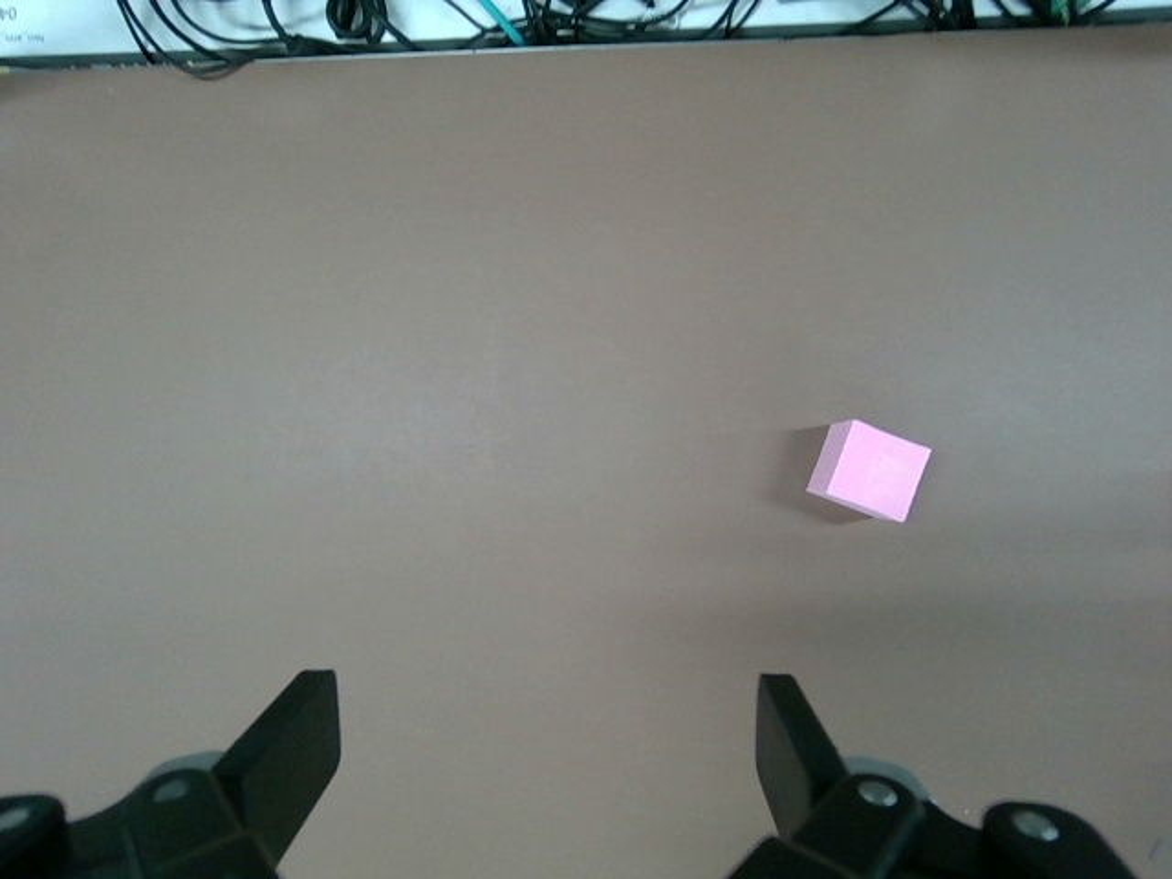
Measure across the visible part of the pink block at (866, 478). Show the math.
True size ≈ 6.1 cm
Edges: (855, 508), (883, 432)
Apparent size = √((883 − 855)² + (508 − 432)²) = 81 px
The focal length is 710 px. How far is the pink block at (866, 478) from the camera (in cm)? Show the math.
Distance = focal length × true size ÷ apparent size = 710 × 6.1 ÷ 81 = 53.5 cm
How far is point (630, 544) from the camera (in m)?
0.604
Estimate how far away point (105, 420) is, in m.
0.628
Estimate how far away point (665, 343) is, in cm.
60.8
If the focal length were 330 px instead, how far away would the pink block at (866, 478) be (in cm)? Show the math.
Distance = focal length × true size ÷ apparent size = 330 × 6.1 ÷ 81 = 24.9 cm
